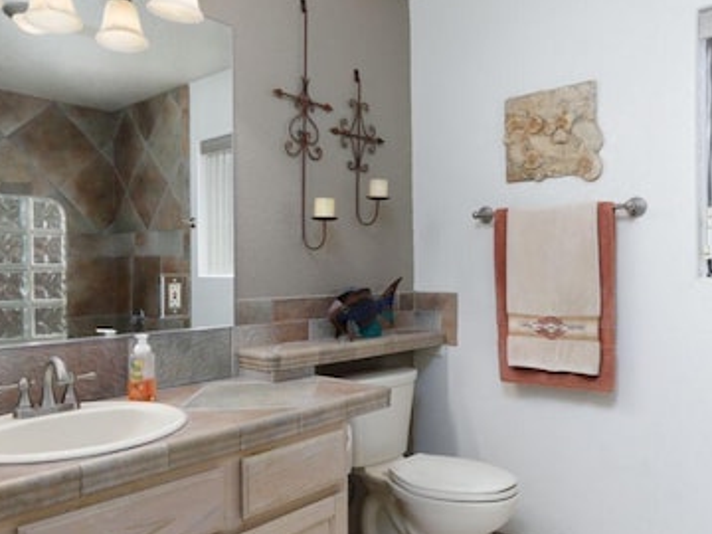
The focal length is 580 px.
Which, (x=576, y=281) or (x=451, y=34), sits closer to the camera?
(x=576, y=281)

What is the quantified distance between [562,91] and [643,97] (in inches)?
12.0

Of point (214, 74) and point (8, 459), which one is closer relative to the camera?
point (8, 459)

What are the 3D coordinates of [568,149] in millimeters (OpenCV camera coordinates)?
(802, -440, 2114)

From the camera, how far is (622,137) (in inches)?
78.1

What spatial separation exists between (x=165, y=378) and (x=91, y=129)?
2.43ft

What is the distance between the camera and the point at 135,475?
44.1 inches

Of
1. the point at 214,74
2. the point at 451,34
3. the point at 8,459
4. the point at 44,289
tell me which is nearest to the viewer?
the point at 8,459

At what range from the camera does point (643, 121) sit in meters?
1.93

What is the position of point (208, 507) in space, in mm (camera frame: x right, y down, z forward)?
(-312, 518, 1267)

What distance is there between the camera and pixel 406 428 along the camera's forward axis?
7.49ft

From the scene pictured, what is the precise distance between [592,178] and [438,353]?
0.99 metres

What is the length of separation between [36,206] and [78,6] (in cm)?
55

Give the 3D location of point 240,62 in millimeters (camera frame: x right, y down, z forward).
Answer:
(-380, -686, 1981)

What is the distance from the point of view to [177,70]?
1836 millimetres

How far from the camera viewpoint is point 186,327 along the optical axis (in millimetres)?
1820

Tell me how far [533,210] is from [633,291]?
1.53ft

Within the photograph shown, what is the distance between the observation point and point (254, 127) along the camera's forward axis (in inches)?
79.8

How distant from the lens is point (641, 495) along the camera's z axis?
194cm

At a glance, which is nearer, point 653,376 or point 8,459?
point 8,459

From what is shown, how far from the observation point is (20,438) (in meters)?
1.34

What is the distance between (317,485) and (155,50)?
4.40 feet

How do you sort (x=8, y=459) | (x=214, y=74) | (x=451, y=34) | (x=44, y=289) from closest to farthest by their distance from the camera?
(x=8, y=459) → (x=44, y=289) → (x=214, y=74) → (x=451, y=34)
